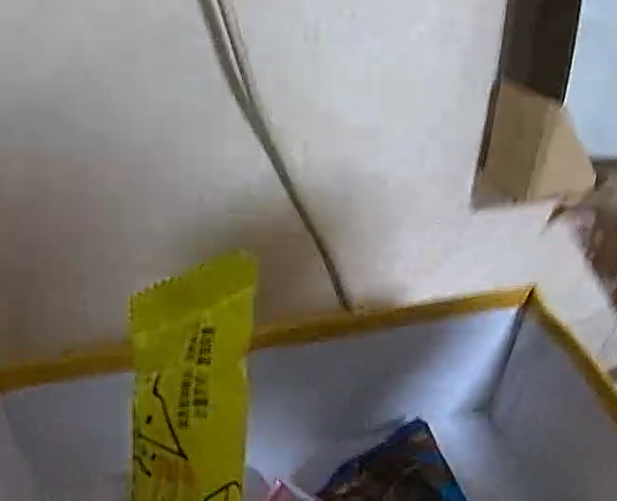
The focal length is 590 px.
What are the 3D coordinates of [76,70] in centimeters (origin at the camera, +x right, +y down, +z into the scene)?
(-12.0, -10.3, 29.2)

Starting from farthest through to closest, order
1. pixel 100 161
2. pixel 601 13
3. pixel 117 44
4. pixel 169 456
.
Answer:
pixel 601 13 > pixel 100 161 > pixel 117 44 > pixel 169 456

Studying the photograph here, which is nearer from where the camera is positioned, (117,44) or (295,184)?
(117,44)

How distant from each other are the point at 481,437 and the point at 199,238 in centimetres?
24.0

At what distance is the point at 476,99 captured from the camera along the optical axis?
1.359 ft

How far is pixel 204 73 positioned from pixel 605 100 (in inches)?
12.26

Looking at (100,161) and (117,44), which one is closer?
(117,44)

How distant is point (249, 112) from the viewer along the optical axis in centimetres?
35.1

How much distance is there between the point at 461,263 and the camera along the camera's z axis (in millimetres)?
505

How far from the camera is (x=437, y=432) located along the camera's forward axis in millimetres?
384

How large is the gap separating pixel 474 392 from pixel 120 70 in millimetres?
303

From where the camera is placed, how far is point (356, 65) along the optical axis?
0.36 m

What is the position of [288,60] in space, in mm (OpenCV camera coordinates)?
(-8, -116, 342)

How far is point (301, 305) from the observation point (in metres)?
0.46

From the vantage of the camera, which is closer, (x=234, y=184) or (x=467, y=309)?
(x=467, y=309)

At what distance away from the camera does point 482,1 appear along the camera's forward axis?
371 millimetres

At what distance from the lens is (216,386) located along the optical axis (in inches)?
4.08

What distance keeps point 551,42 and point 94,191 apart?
1.046 ft

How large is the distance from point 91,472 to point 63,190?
0.17 m

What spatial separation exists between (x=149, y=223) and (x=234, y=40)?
0.13m

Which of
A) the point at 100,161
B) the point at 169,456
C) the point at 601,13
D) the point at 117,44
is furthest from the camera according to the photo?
the point at 601,13

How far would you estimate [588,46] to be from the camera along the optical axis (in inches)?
14.95

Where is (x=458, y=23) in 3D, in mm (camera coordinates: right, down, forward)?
(108, -159, 374)
